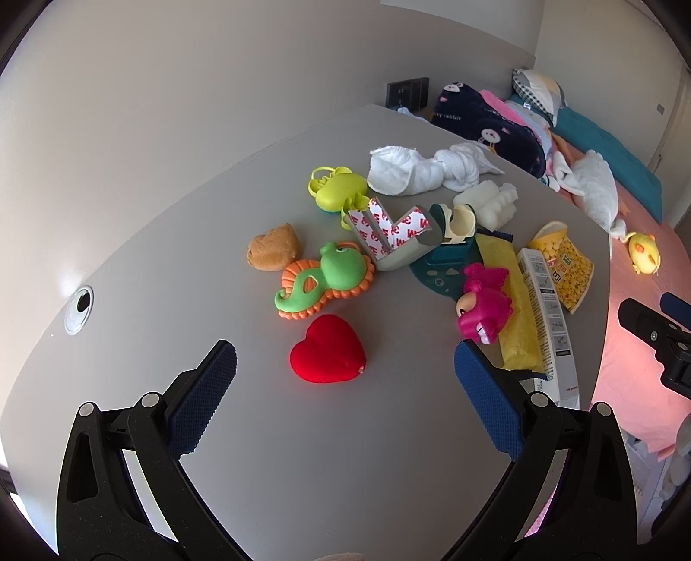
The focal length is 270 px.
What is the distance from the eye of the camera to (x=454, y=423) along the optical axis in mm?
153

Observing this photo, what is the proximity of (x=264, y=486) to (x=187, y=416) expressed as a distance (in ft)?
0.370

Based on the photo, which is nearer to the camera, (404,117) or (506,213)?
(506,213)

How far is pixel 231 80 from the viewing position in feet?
0.778

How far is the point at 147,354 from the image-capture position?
0.567ft

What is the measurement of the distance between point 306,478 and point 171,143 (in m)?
0.348

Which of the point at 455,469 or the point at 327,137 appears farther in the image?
the point at 327,137

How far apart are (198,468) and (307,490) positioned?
0.079m

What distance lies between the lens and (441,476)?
131 millimetres

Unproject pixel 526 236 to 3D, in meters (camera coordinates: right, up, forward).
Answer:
(0.205, 0.043, 0.252)

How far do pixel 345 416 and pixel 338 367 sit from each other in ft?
0.117

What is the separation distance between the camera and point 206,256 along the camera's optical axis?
232 mm

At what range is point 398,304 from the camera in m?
0.206

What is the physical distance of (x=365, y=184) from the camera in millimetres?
251

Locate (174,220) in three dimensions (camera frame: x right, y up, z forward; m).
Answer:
(-0.202, 0.063, 0.261)

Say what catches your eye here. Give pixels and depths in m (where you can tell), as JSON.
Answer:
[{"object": "round cable grommet", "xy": [79, 309]}, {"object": "red heart", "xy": [328, 354], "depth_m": 0.163}]

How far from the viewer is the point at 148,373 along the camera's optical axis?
0.163 metres

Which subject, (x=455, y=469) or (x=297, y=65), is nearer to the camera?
(x=455, y=469)
